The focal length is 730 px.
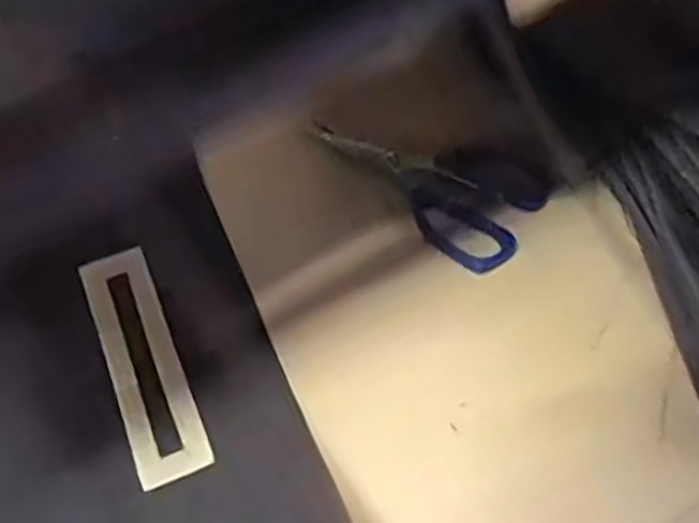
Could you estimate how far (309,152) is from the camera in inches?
20.74

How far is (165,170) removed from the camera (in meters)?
0.515

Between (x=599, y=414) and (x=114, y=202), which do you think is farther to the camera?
(x=114, y=202)

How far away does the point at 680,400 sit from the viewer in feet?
1.364

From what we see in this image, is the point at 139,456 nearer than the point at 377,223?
Yes

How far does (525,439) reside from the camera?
1.380 feet

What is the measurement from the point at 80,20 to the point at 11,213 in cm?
14.3

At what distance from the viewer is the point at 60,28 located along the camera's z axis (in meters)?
0.506

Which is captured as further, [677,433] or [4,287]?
[4,287]

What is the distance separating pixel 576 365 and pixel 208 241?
0.249 m

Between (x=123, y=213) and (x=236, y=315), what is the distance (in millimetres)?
113

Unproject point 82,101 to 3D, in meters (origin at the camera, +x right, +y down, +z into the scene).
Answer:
(-0.190, -0.114, 0.516)

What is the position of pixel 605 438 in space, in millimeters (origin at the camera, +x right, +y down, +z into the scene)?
(147, 102, 419)

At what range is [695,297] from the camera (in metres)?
0.408

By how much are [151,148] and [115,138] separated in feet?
0.085

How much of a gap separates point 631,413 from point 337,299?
189 millimetres

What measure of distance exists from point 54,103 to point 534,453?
1.291 feet

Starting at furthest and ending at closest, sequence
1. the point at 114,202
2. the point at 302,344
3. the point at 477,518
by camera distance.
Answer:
the point at 114,202
the point at 302,344
the point at 477,518

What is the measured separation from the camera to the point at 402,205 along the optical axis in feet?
1.638

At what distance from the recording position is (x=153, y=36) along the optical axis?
20.63 inches

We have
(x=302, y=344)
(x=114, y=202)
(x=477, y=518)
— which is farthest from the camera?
(x=114, y=202)

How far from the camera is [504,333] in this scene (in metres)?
0.450

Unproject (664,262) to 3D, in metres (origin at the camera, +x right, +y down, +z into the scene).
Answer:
(0.184, 0.000, 0.426)
